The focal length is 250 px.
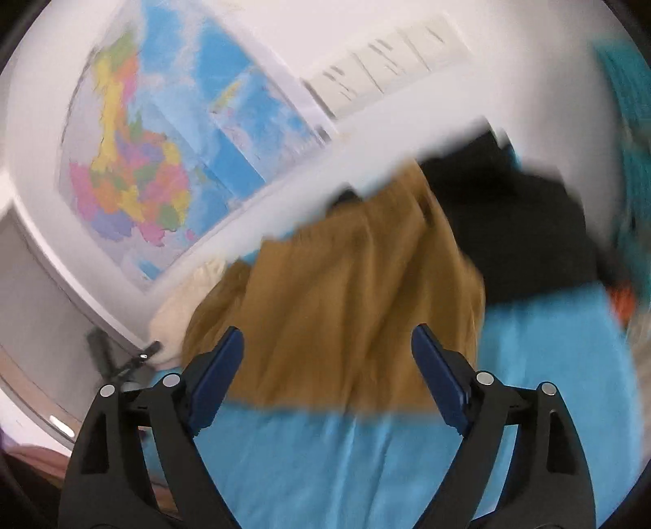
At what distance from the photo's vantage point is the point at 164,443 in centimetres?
4.3

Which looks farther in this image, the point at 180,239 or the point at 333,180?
the point at 180,239

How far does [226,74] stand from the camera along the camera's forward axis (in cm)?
29.7

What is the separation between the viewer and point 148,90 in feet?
0.981

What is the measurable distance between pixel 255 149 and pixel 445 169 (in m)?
0.318

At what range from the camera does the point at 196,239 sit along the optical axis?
563mm

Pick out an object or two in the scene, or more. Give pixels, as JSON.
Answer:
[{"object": "black garment", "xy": [521, 228]}]

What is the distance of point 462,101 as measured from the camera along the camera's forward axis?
275 millimetres

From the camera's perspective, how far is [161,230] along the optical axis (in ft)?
1.822

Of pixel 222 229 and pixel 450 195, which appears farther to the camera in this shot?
pixel 222 229

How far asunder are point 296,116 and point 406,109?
0.175m

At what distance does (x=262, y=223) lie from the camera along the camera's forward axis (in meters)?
0.515

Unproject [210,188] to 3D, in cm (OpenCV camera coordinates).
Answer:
(-23.6, -16.3, 46.4)

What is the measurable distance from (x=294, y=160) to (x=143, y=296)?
845 millimetres

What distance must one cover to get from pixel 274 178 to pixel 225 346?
40.2 centimetres

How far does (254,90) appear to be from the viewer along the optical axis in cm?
32.0

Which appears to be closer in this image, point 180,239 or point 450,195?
point 450,195

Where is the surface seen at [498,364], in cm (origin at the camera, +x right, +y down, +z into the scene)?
(14.6, 8.1, 16.1)
